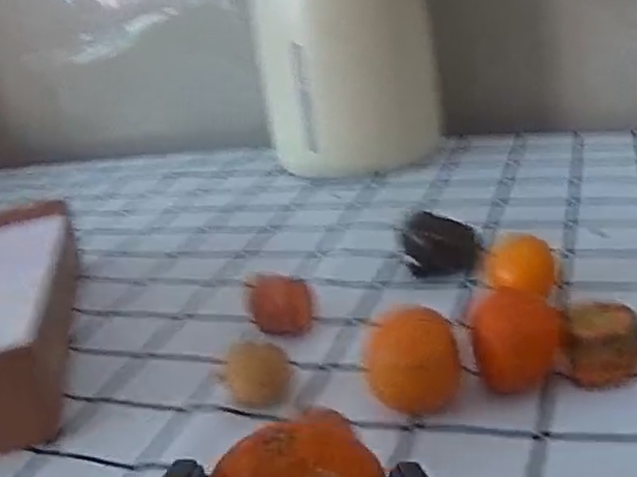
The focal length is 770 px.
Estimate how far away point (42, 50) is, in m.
0.782
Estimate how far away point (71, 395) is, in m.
0.342
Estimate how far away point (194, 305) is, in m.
0.413
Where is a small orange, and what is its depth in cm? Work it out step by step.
Position in the image: (514, 325)
Opposite edges: (507, 289), (529, 389)
Size in the image = √((529 − 507)² + (389 − 289)²) = 102 px
Physical size ≈ 3.8 cm
Distance = focal length × physical size / size in the image = 770 × 3.8 / 102 = 28.7 cm
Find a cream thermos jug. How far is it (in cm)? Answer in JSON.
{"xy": [342, 26], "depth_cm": 51.9}
